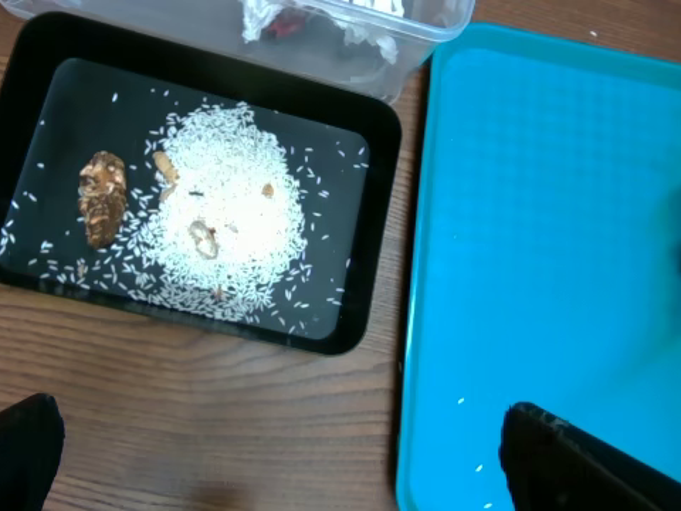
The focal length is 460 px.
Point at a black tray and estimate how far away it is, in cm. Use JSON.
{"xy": [65, 43], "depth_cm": 32.8}
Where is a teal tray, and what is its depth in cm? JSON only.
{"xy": [568, 321], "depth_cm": 36.6}
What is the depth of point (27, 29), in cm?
30.3
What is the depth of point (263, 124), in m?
0.356
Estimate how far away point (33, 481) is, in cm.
8.5
